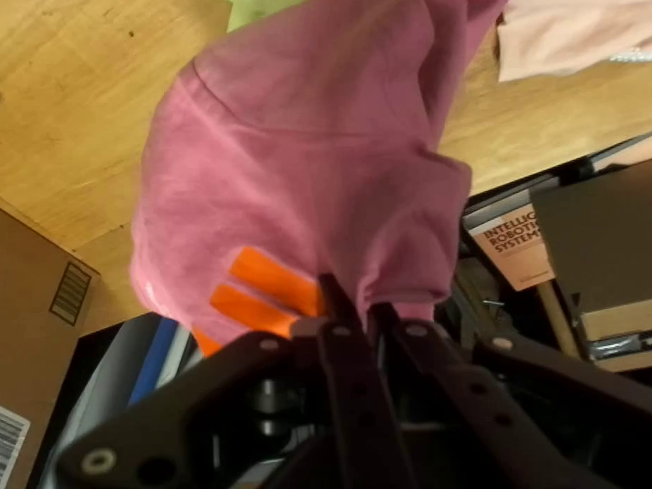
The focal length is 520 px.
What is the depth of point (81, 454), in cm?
8.6
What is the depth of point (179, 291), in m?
0.178
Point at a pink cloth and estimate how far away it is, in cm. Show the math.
Location: (296, 171)
Endpoints: (154, 117), (469, 184)
Apparent span = sqrt((469 - 154)^2 + (184 - 117)^2) = 322 px
Physical span: about 11.1 cm
Distance = focal length * physical span / apparent span = 520 * 11.1 / 322 = 17.9 cm
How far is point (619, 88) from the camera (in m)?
0.429
